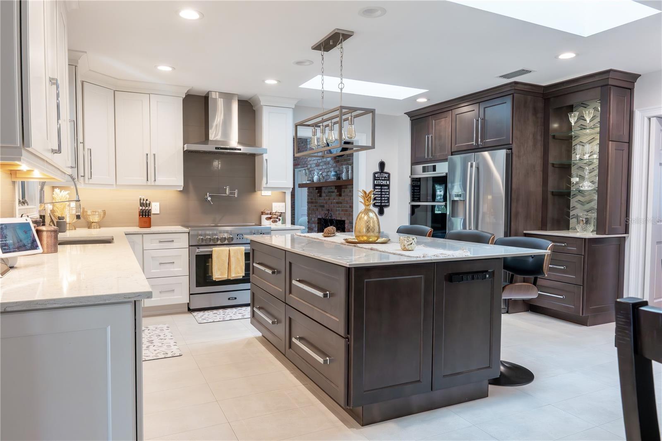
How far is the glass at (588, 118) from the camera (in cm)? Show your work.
Endpoints: (586, 108), (588, 127)
Physical size ≈ 20.0 cm
Size in pixels = sqrt((588 - 586)^2 + (127 - 108)^2) = 19 px
Focal length ≈ 460 px
Depth = focal length * physical size / size in pixels = 460 * 20.0 / 19 = 484.2 cm
